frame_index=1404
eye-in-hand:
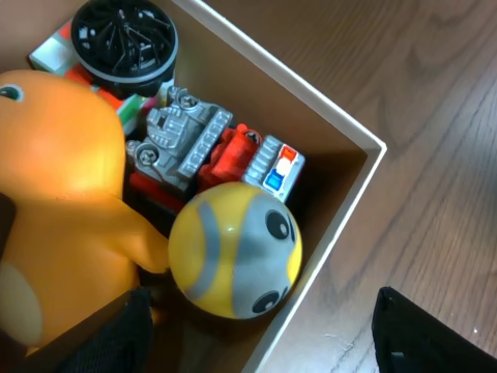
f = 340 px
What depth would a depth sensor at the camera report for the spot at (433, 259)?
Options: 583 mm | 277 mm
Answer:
277 mm
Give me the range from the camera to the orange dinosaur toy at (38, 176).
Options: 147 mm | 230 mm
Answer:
147 mm
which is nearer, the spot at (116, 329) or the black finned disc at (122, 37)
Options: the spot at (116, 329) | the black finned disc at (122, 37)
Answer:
the spot at (116, 329)
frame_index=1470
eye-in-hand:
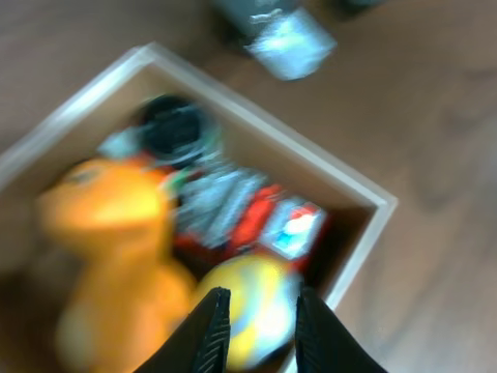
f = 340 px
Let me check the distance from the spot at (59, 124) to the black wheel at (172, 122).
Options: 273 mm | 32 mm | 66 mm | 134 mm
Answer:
66 mm
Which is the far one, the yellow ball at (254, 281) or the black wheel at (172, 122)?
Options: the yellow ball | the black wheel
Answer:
the black wheel
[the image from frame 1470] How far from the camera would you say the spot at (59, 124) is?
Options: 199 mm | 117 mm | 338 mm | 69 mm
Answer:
199 mm
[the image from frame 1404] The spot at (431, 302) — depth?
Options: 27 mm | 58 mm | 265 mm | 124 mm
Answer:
265 mm
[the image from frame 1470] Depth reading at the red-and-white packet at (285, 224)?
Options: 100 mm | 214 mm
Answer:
214 mm
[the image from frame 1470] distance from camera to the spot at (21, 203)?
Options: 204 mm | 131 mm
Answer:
204 mm
